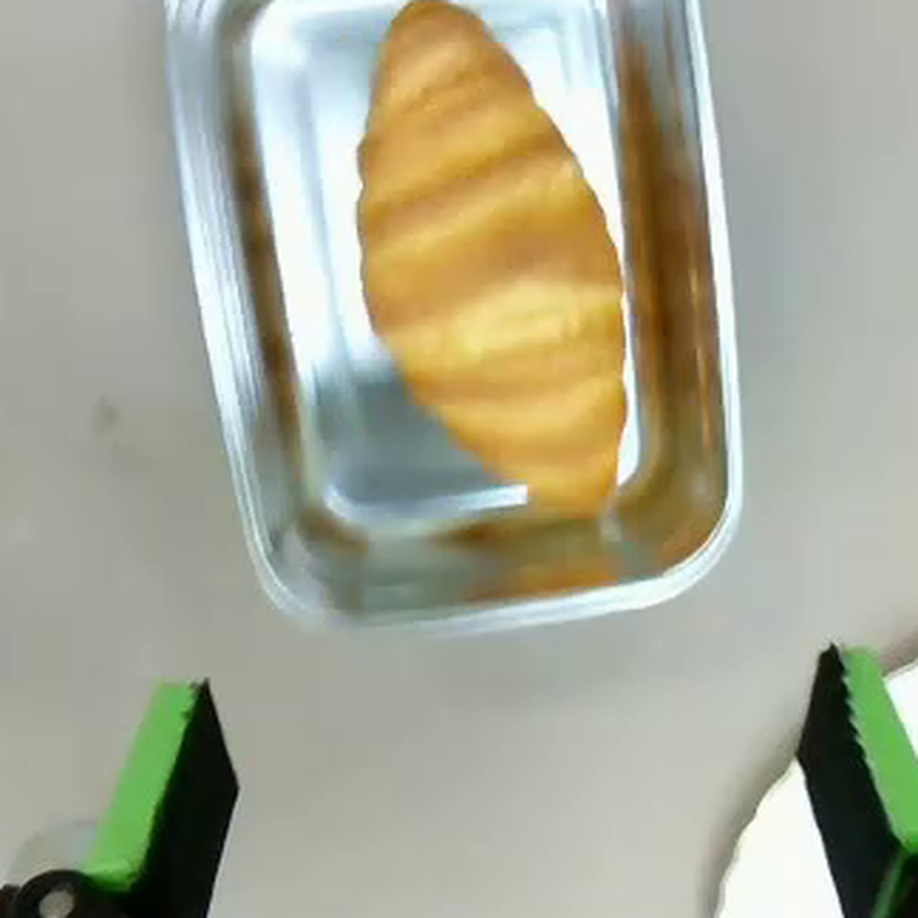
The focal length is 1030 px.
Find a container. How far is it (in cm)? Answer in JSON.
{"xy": [375, 525], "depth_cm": 30.5}
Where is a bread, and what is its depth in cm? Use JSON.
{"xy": [488, 262], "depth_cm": 25.0}
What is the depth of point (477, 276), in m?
0.250
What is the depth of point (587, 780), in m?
0.341
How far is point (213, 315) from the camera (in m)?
0.246
